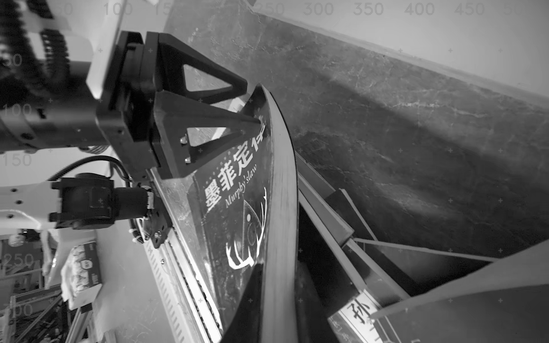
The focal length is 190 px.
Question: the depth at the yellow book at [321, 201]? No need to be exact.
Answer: 0.17 meters

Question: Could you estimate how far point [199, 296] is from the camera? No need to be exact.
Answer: 0.32 meters

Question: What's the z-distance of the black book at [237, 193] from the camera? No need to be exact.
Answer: 0.17 meters

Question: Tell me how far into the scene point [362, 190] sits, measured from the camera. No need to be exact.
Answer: 0.19 meters

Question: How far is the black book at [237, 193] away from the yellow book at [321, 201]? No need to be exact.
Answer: 0.07 meters

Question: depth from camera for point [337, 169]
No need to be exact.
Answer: 0.21 meters

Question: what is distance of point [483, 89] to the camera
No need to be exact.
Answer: 0.15 meters

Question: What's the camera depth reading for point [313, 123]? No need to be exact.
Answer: 0.23 meters

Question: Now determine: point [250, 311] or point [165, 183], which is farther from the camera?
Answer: point [165, 183]

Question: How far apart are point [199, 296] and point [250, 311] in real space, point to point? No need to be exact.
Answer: 0.32 meters

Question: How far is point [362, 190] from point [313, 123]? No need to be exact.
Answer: 0.09 meters

